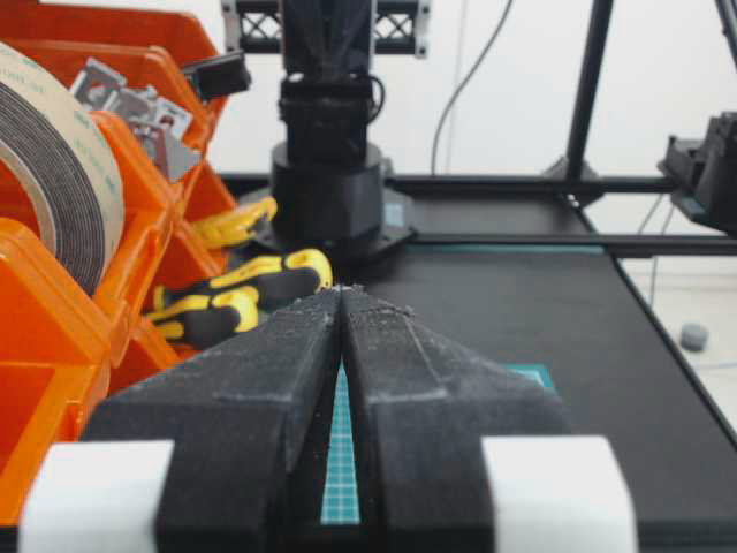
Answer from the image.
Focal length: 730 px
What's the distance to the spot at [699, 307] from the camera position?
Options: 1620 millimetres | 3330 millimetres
3330 millimetres

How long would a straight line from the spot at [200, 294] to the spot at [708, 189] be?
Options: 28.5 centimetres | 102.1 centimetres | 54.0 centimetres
102.1 centimetres

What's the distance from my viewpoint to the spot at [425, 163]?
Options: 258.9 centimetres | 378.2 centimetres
258.9 centimetres

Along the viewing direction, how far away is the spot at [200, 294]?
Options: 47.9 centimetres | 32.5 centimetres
47.9 centimetres

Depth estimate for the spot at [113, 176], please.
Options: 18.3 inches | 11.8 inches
11.8 inches

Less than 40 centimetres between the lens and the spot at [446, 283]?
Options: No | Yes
No

